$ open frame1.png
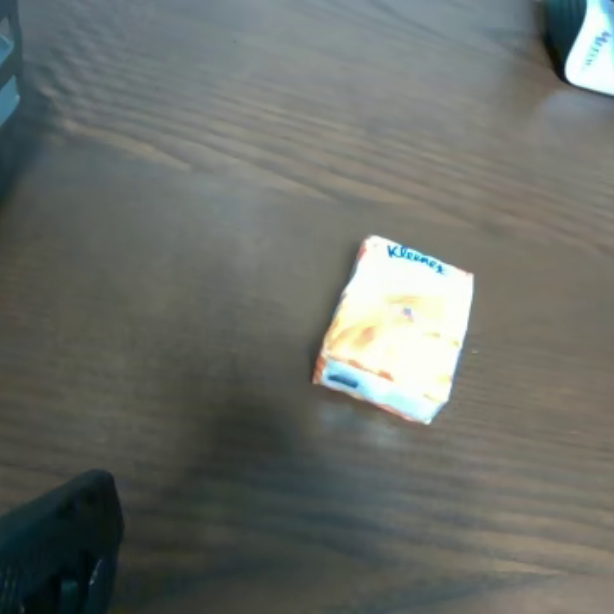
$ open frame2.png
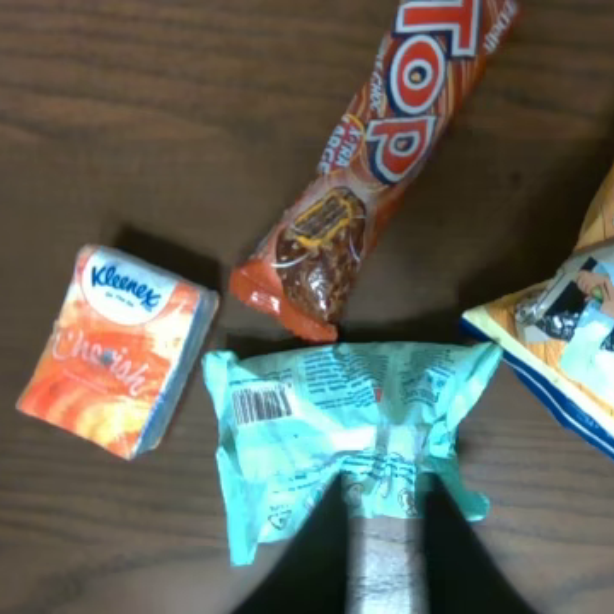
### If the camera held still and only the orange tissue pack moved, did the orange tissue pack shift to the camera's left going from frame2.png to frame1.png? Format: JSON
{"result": "no"}

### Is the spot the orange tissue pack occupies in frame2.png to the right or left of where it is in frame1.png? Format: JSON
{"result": "left"}

